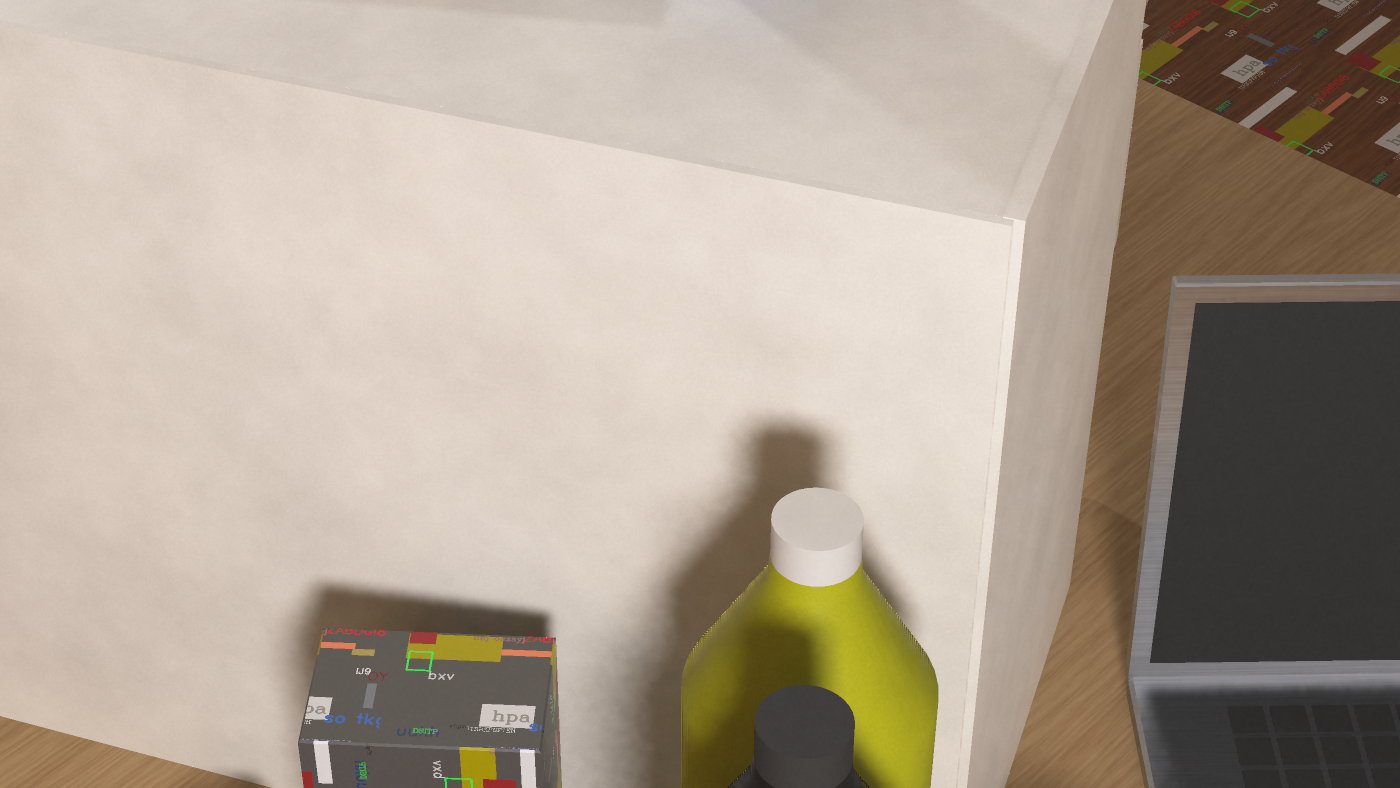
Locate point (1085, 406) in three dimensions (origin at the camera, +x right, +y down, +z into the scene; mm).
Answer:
(169, 5, 1199)

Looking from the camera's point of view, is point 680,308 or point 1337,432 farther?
point 1337,432

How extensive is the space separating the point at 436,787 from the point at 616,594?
104 millimetres

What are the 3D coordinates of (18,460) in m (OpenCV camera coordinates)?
(-0.279, 0.027, 1.121)

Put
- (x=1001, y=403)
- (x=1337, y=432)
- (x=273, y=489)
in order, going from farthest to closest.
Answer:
(x=1337, y=432) > (x=273, y=489) > (x=1001, y=403)

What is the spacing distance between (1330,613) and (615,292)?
430mm

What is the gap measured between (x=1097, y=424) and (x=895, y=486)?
17.33 inches

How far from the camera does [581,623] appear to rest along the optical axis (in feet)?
3.523

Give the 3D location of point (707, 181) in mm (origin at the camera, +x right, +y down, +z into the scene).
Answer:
(3, -71, 916)

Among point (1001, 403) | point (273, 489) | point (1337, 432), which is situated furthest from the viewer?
point (1337, 432)

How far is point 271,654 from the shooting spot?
1.147 m

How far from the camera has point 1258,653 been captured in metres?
1.237

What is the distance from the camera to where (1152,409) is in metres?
1.404

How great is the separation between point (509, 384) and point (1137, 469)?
0.466m

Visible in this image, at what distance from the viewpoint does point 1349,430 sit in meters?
1.167

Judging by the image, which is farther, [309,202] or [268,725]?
[268,725]

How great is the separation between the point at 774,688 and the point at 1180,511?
348 millimetres

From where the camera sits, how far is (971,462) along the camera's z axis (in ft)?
3.138

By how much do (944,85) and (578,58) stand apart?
0.128m

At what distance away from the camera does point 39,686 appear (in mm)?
1214

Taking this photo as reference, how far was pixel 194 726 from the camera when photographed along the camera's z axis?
3.923 feet

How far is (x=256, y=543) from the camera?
110.6cm
